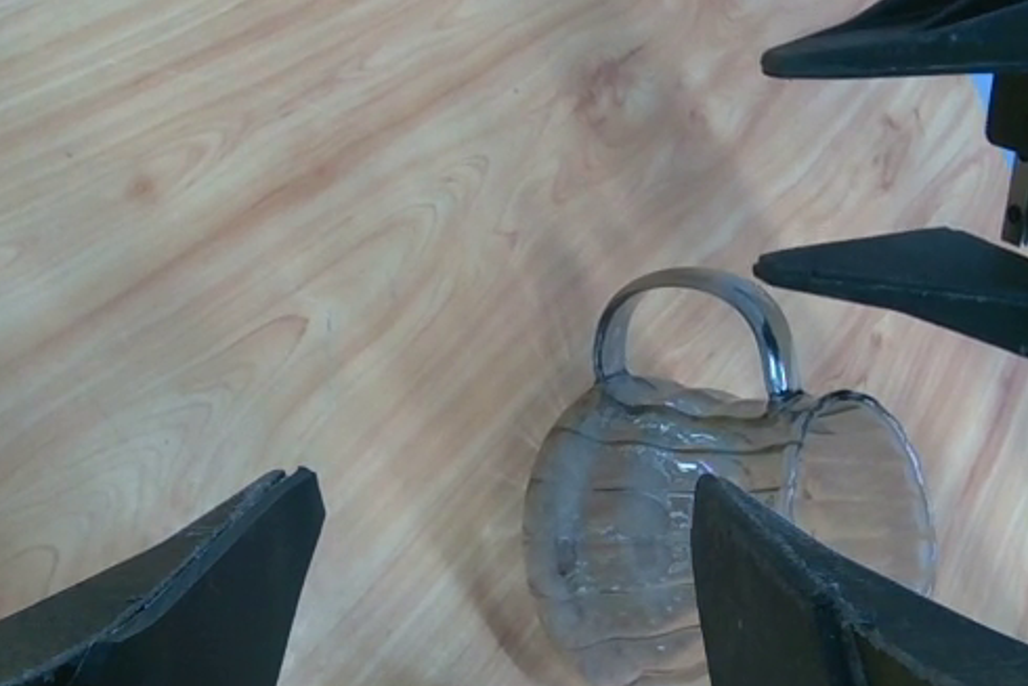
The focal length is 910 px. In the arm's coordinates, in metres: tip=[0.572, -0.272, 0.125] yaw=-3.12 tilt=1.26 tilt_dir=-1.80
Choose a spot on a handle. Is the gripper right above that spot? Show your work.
Handle: at (613, 361)
Spot straight below the gripper: (239, 545)
Gap right in the picture ≈ 0.121 m
Gap up in the picture ≈ 0.070 m
Picture right, in the arm's axes = (cos(yaw), sin(yaw)) = (cos(-3.12), sin(-3.12)) = (-1.000, -0.022)
Picture up, in the arm's axes = (-sin(yaw), cos(yaw)) = (0.022, -1.000)
Move = gap right * picture right + gap up * picture up = 0.121 * (-1.000, -0.022) + 0.070 * (0.022, -1.000) = (-0.119, -0.073) m
Goal = tip + move = (0.572, -0.272) + (-0.119, -0.073) = (0.453, -0.345) m
Length of the move = sqrt((-0.119)^2 + (-0.073)^2) = 0.140 m
Lined up (within 0.02 m)? 0.140 >= 0.02, so no
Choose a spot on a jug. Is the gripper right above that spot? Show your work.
Jug: at (817, 452)
Spot straight below the gripper: (239, 545)
Gap right in the picture ≈ 0.126 m
Gap up in the picture ≈ 0.027 m
Picture right, in the arm's axes = (cos(yaw), sin(yaw)) = (cos(-3.12), sin(-3.12)) = (-1.000, -0.022)
Picture up, in the arm's axes = (-sin(yaw), cos(yaw)) = (0.022, -1.000)
Move = gap right * picture right + gap up * picture up = 0.126 * (-1.000, -0.022) + 0.027 * (0.022, -1.000) = (-0.125, -0.030) m
Goal = tip + move = (0.572, -0.272) + (-0.125, -0.030) = (0.447, -0.302) m
Length of the move = sqrt((-0.125)^2 + (-0.030)^2) = 0.129 m
Lined up (within 0.02 m)? 0.129 >= 0.02, so no
